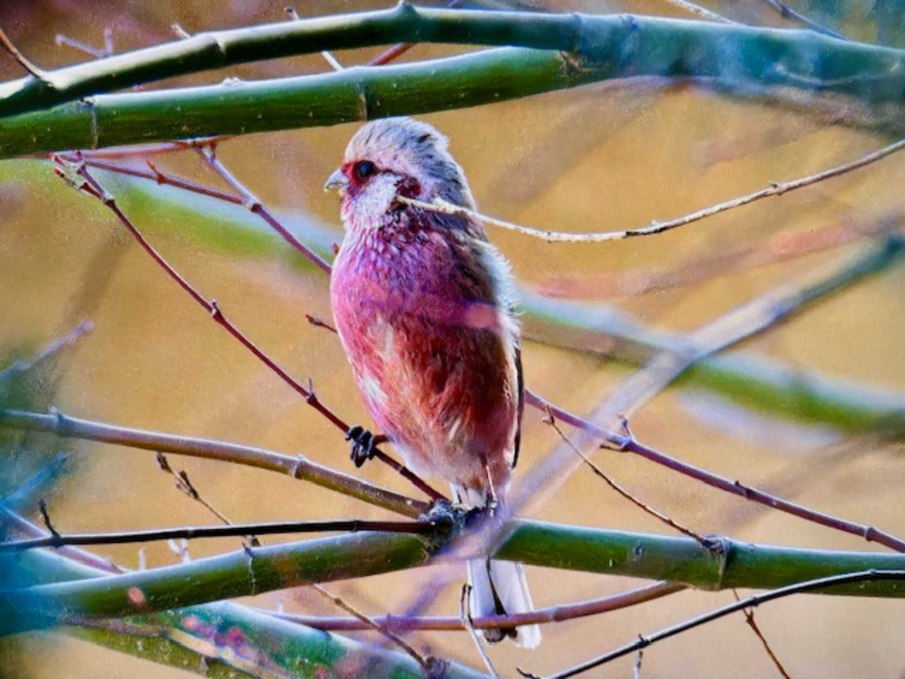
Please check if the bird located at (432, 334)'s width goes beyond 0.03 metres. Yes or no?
yes
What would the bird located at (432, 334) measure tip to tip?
0.152 metres
